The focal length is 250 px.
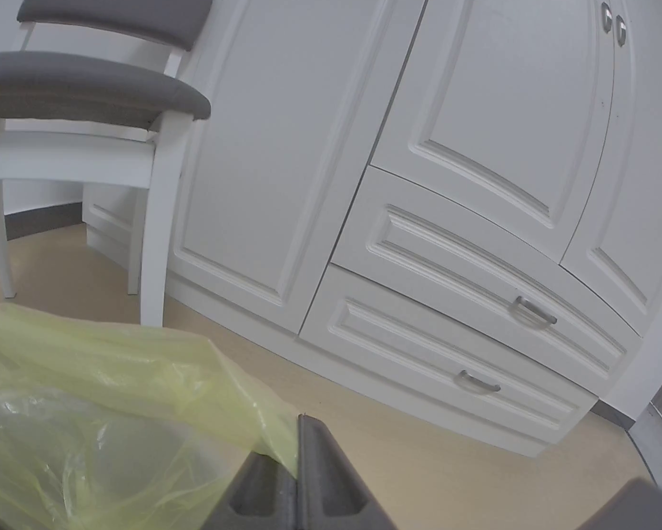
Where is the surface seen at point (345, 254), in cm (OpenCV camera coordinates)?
(2.7, -1.8, 44.9)

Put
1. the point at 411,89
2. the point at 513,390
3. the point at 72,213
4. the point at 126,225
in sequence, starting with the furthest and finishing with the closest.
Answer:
the point at 72,213 > the point at 126,225 > the point at 513,390 > the point at 411,89

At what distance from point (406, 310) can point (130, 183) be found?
454 mm

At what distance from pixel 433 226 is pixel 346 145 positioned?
19.7cm

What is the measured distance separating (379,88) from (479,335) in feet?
1.55

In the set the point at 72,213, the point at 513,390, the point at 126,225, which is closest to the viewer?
the point at 513,390

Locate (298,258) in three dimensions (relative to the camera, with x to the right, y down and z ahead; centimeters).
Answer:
(-6.2, -1.3, 47.0)

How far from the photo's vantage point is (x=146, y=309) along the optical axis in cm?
21.4

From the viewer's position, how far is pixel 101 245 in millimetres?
578

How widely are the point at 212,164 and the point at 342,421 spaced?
1.921 ft

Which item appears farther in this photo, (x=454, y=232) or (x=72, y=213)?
(x=72, y=213)

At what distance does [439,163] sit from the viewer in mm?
386

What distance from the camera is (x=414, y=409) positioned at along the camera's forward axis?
1.695 ft

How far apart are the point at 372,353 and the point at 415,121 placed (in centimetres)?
43.3

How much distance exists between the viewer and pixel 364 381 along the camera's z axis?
520 millimetres

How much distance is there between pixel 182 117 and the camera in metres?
0.17

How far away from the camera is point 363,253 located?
17.42 inches

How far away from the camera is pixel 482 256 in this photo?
405mm

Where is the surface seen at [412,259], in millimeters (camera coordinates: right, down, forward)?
(142, -10, 431)

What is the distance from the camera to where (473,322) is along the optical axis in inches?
17.05

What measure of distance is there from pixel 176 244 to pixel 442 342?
623mm

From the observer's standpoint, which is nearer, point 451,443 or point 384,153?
point 384,153

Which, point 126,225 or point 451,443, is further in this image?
point 126,225
